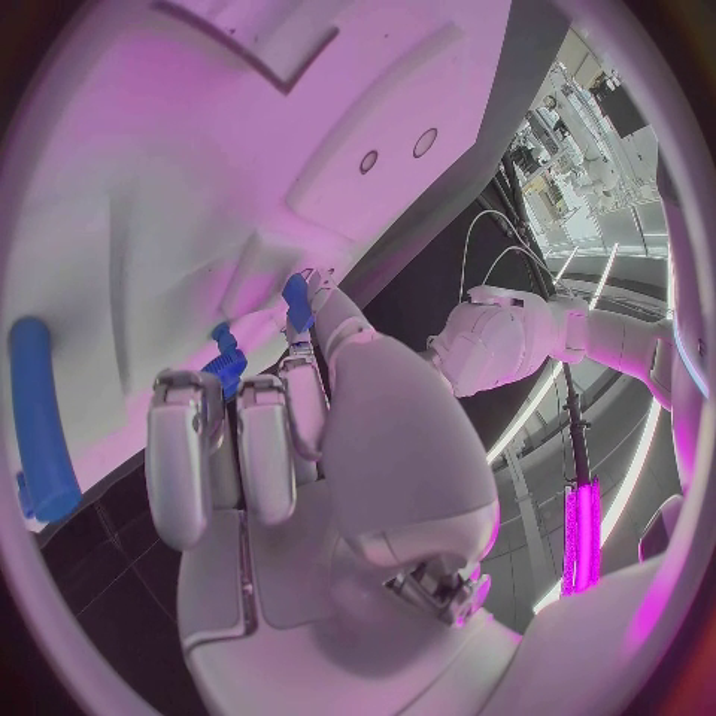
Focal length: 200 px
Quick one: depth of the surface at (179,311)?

79 millimetres

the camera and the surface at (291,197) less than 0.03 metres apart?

no

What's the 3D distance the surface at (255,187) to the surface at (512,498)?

3387 millimetres

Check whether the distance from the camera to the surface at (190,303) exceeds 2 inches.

yes

